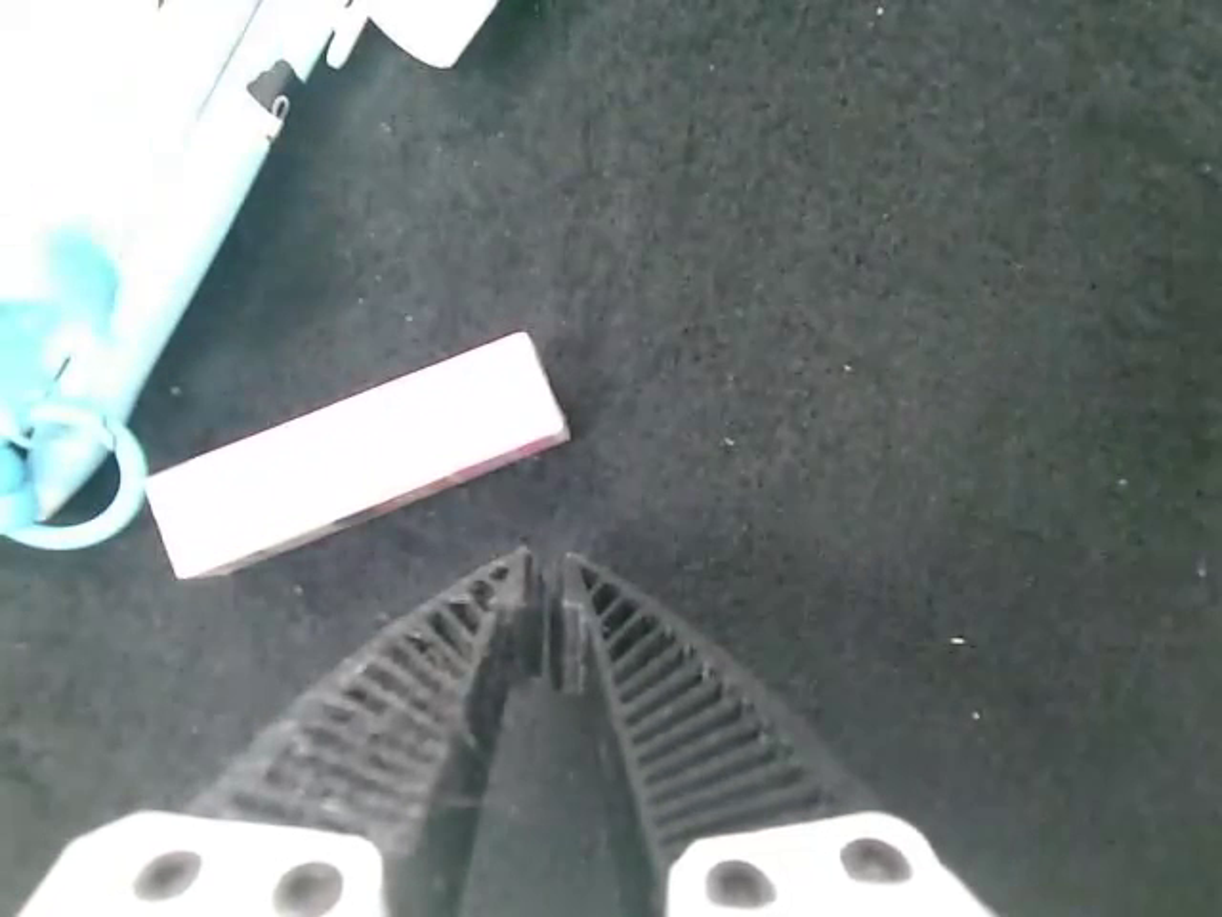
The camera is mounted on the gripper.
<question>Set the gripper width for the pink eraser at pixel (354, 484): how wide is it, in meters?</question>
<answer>0.022 meters</answer>
